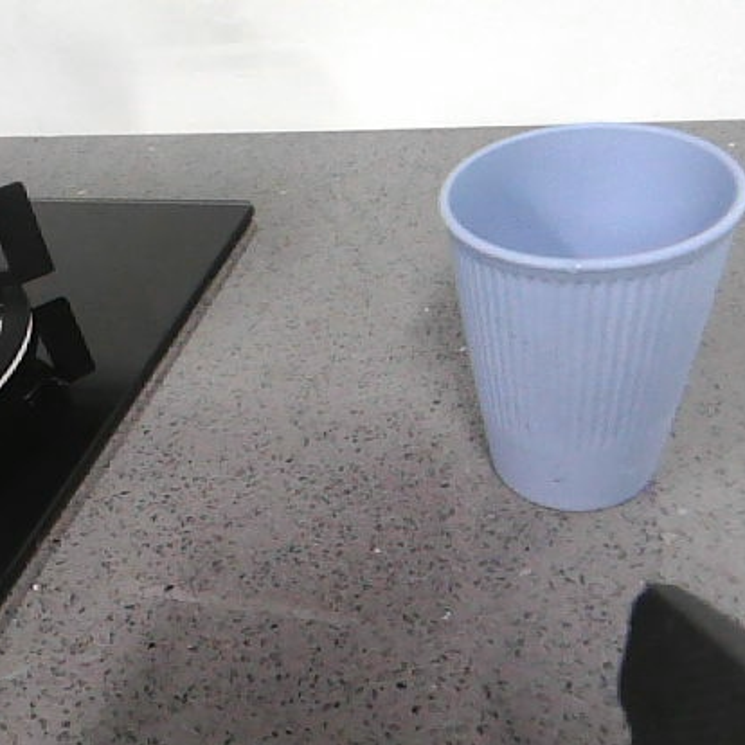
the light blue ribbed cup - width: 8 centimetres.
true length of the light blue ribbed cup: 12 centimetres.
